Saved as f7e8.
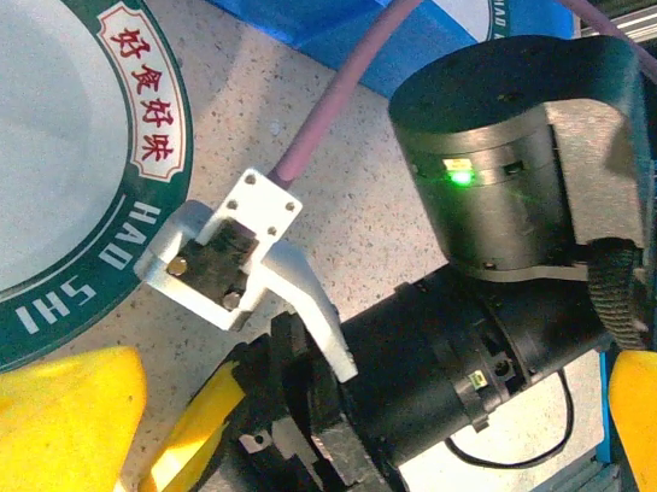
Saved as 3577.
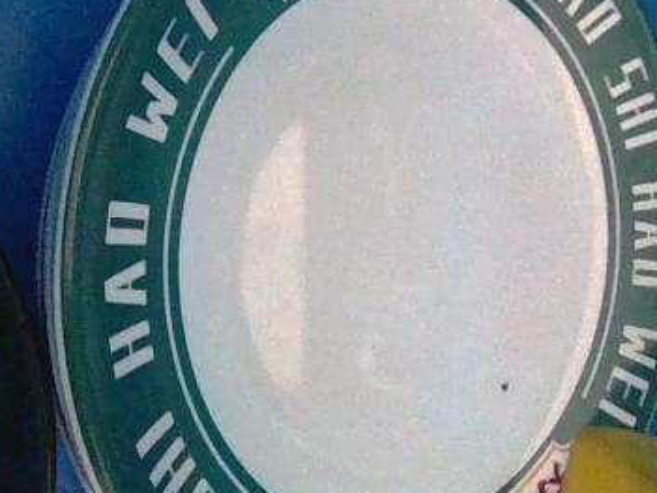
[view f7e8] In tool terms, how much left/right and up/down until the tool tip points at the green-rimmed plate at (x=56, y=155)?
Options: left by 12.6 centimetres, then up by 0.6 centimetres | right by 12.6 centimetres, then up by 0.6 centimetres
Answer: left by 12.6 centimetres, then up by 0.6 centimetres
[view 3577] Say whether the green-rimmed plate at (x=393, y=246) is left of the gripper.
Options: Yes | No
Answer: No
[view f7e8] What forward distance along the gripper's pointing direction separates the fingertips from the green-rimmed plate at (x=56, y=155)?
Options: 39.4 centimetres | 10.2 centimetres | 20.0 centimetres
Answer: 10.2 centimetres
